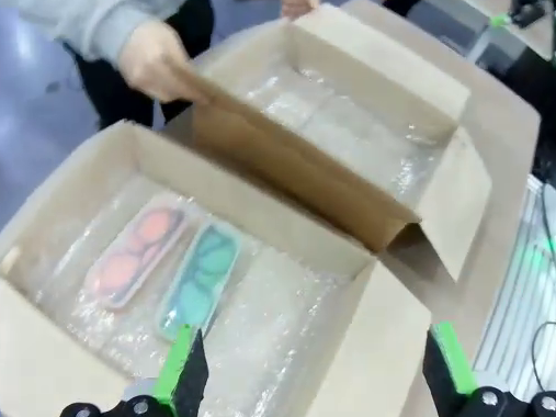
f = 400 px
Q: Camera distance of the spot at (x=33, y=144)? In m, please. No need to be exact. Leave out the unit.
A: 1.59
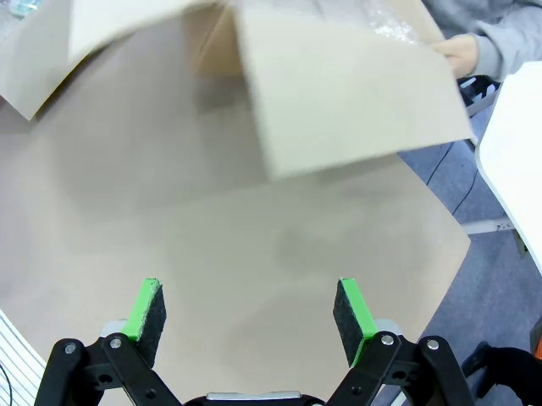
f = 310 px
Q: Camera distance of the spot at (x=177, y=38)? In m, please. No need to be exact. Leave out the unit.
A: 0.41
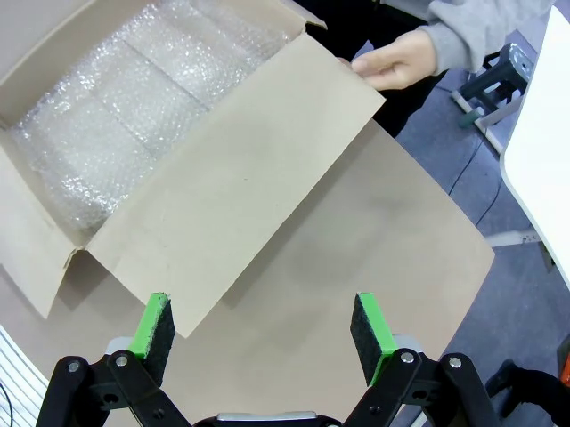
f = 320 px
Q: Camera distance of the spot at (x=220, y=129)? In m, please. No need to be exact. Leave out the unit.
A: 0.31
